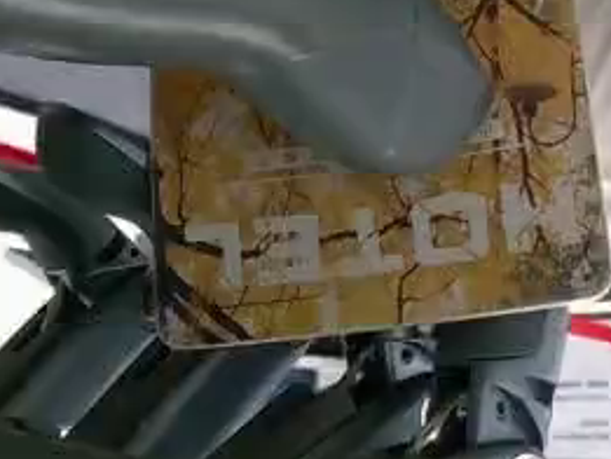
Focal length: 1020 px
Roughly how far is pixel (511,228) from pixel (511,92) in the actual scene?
0.6 inches
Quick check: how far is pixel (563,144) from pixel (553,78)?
0.3 inches
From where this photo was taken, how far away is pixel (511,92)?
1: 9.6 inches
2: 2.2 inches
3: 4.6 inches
3
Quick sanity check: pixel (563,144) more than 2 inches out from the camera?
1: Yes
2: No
1
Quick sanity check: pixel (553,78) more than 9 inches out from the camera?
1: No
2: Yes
1
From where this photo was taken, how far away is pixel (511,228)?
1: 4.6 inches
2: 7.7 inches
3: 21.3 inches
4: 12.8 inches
1
